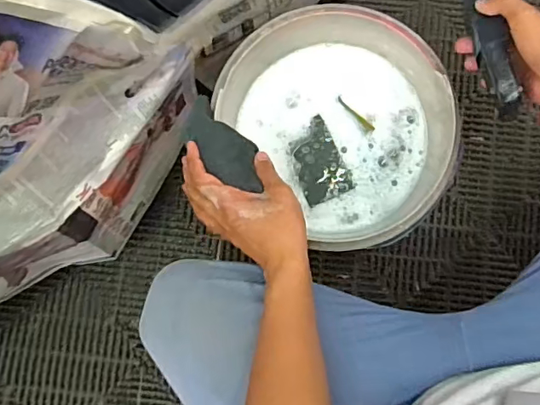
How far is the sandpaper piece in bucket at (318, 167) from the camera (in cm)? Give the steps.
Endpoints: (310, 119), (347, 192)
Actual size ≈ 11.6 cm
Apparent size = √((347 − 310)² + (192 − 119)²) = 82 px
Focal length ≈ 500 px
Depth = focal length × actual size ÷ apparent size = 500 × 11.6 ÷ 82 = 70.7 cm
